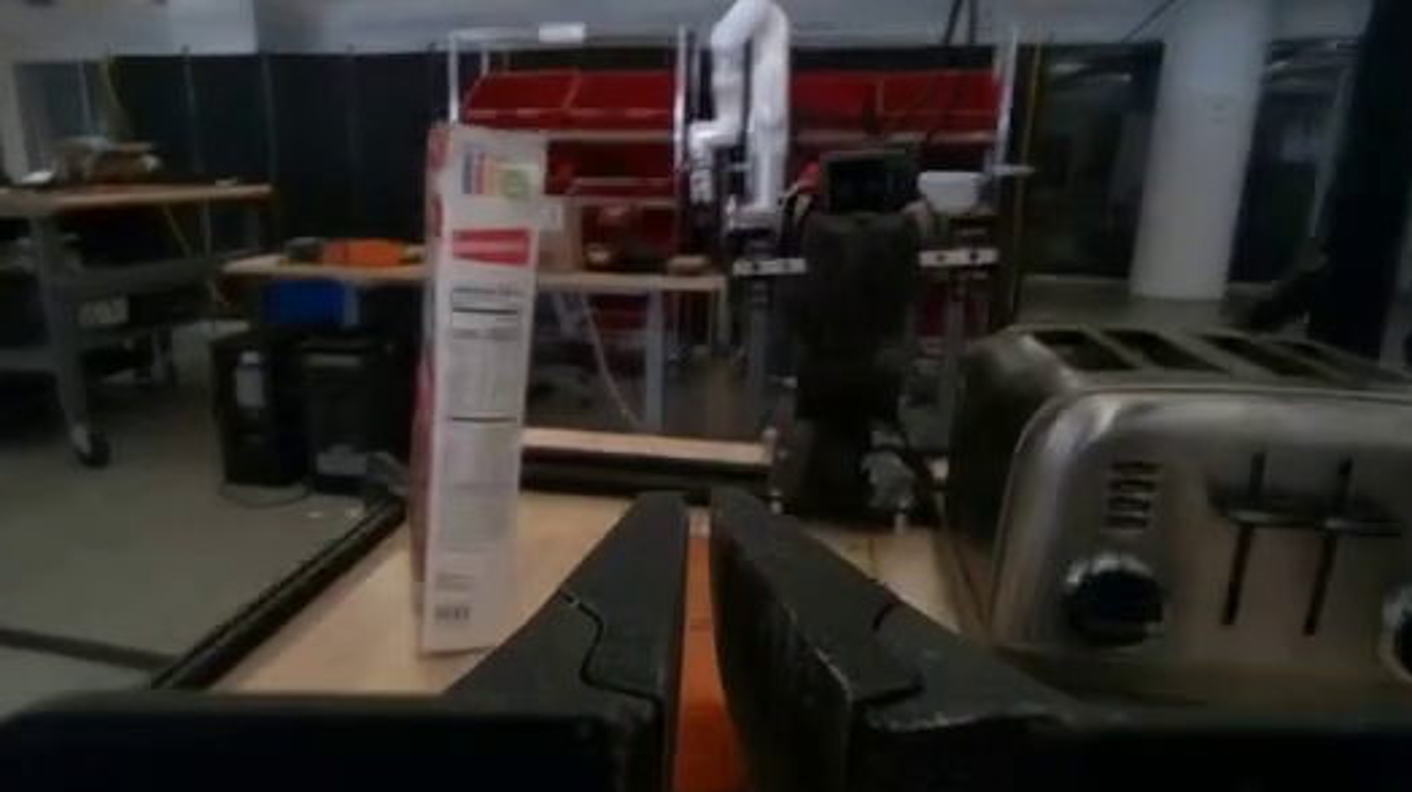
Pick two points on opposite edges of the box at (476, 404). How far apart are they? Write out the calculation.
True size: about 31.6 cm
Endpoints: (465, 647), (489, 130)
Size in pixels = sqrt((489 - 465)^2 + (647 - 130)^2) = 518 px
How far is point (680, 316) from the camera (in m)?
3.560
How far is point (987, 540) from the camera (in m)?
0.548
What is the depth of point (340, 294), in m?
3.446
